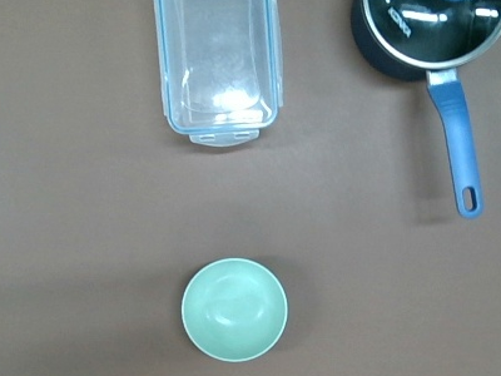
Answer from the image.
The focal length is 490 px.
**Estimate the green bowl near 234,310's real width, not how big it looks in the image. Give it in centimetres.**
about 13.8 cm

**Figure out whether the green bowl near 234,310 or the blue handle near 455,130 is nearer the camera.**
the blue handle

